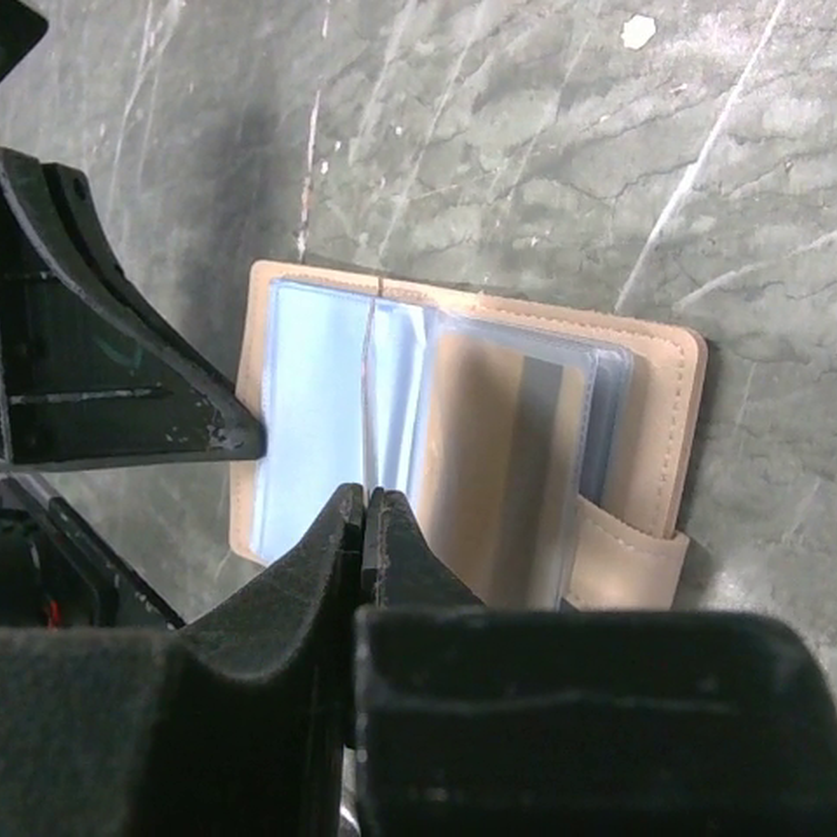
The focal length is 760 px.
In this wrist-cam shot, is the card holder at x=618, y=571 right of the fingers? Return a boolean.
true

